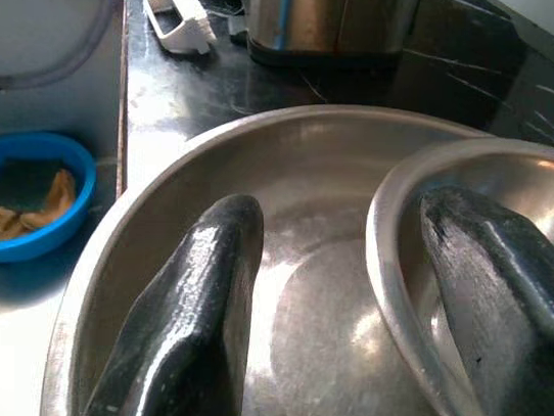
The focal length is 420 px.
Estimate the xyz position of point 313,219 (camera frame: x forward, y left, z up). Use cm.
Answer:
(17.3, -1.5, -0.4)

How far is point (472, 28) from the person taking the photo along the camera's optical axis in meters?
0.386

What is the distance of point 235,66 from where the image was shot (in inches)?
10.45

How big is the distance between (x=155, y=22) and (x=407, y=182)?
8.80 inches

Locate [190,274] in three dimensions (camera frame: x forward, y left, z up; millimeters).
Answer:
(64, 14, -10)

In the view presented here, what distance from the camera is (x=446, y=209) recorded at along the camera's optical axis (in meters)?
0.087

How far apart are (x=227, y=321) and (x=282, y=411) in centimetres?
7.6

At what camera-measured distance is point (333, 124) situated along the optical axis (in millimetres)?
182

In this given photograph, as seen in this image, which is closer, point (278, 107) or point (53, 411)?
point (53, 411)

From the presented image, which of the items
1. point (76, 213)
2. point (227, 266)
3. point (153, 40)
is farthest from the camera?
point (76, 213)

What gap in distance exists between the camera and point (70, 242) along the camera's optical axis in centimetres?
43.6

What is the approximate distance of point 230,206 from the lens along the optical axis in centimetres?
8.2

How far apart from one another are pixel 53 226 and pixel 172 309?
41.0 cm

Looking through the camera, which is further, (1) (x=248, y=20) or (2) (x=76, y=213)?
(2) (x=76, y=213)

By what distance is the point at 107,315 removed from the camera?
0.354 ft

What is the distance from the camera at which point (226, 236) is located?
0.237 feet

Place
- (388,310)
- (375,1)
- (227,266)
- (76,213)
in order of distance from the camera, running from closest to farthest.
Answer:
(227,266) < (388,310) < (375,1) < (76,213)

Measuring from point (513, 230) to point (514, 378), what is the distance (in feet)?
0.078

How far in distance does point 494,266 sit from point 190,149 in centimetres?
11.5

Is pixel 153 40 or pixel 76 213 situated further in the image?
pixel 76 213

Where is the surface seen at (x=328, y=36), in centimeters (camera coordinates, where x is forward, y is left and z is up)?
(24.6, -3.1, 10.6)

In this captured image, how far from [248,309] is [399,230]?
0.205 ft

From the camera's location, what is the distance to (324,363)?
0.441 ft
